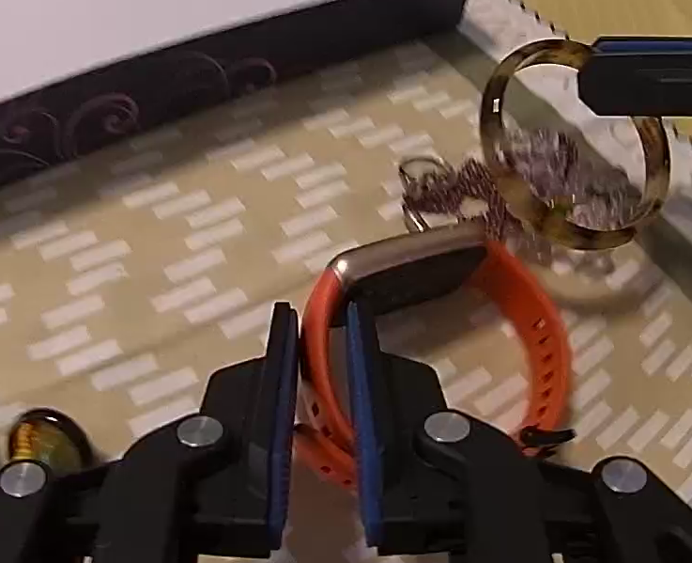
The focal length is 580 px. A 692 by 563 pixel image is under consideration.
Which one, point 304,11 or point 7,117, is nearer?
point 7,117

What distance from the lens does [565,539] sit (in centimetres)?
7.2

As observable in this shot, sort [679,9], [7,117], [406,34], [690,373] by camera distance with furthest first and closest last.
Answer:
[679,9]
[406,34]
[690,373]
[7,117]

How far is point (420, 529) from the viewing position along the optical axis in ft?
0.244

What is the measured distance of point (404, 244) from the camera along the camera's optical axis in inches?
5.11

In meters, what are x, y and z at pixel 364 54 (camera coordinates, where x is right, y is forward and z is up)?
(0.008, 0.205, 0.085)

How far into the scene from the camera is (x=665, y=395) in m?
0.147

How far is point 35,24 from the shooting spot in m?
0.187

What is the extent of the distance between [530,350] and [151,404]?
0.096 m

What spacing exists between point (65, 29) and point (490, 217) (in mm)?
171

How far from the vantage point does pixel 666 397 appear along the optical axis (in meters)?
0.147

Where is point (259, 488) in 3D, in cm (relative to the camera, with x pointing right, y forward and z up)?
(-1.2, 7.7, -2.9)

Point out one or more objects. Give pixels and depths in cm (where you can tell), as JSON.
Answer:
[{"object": "silvery chain", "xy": [463, 185]}, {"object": "bangle", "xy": [655, 166]}, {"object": "orange watch", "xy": [538, 345], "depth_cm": 14.7}]

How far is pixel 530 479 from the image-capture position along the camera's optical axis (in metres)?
0.073

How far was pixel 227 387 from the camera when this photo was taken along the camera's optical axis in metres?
0.098

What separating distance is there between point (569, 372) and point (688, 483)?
49 mm

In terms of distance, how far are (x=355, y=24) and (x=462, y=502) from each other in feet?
0.540

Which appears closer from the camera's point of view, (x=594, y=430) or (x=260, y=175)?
(x=594, y=430)
